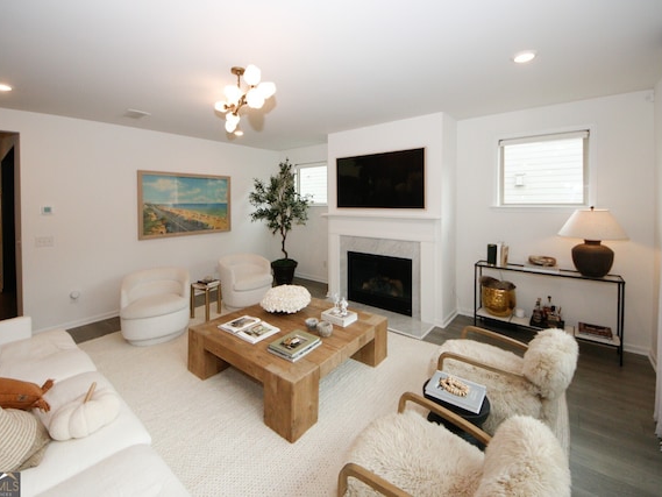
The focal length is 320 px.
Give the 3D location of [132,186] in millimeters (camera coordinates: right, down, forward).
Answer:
(-2900, -896, 4506)

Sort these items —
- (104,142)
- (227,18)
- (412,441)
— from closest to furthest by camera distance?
(412,441), (227,18), (104,142)

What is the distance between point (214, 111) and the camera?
3.75 metres

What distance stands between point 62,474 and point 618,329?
4.53 metres

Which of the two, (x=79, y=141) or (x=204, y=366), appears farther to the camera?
(x=79, y=141)

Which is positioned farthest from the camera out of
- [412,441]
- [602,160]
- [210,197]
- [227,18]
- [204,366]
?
[210,197]

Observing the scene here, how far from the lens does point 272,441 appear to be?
2105mm

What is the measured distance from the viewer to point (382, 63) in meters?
2.58

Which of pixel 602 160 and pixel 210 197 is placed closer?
pixel 602 160

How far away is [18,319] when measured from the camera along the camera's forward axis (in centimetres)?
255

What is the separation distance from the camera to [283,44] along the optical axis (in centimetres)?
224

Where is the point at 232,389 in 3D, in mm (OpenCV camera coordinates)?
(-847, 1197, 2673)

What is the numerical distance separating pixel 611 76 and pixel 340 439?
3.78 metres

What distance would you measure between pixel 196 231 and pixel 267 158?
213cm

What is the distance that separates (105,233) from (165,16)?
3.43 metres

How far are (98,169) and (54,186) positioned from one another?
1.81 feet

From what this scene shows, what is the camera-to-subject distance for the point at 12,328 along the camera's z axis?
8.12ft

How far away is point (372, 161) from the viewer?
179 inches

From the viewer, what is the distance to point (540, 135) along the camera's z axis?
12.6ft

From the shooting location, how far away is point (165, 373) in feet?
9.41

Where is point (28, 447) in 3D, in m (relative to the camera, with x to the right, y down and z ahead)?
(-1.30, 0.85, 1.31)

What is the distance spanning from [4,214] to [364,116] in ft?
20.3

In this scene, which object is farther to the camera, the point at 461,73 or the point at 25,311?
the point at 25,311
